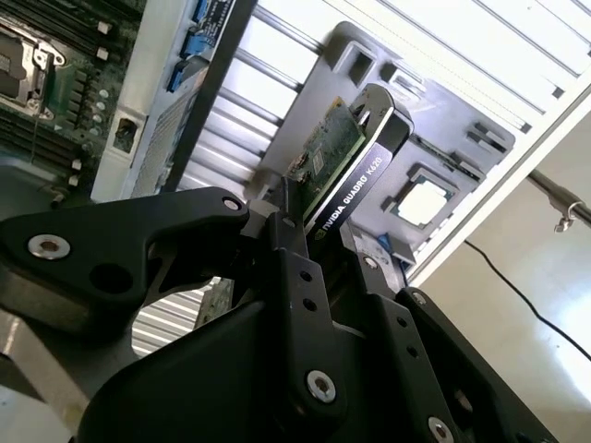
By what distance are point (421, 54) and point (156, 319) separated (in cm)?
46.7

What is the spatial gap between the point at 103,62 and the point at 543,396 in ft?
8.646

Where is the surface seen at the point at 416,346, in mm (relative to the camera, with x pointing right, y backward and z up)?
(28, -85, -29)

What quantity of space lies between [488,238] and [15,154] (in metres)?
1.572

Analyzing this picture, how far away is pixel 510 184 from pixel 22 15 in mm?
495

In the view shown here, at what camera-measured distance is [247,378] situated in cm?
6.6

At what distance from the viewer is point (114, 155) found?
0.209 metres

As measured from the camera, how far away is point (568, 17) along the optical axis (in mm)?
320

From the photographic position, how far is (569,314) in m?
1.748

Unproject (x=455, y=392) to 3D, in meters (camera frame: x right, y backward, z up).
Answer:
(0.041, -0.091, -0.043)

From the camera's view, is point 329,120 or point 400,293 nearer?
point 400,293

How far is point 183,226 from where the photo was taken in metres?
0.088

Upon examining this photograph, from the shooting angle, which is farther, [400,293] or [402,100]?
[402,100]

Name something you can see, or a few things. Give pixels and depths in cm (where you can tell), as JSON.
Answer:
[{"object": "thin black cable", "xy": [521, 294]}, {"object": "pale processor chip", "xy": [424, 202], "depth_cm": 39.4}, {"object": "ribbed metal table", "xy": [416, 28], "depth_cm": 32.5}, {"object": "gpu", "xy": [346, 161], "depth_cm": 12.1}, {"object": "grey parts tray", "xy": [351, 65], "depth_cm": 32.5}]

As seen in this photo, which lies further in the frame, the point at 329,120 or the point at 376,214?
the point at 376,214

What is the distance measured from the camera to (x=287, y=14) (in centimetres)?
31.9

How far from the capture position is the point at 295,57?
0.338 meters

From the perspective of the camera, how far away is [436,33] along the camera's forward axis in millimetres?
327
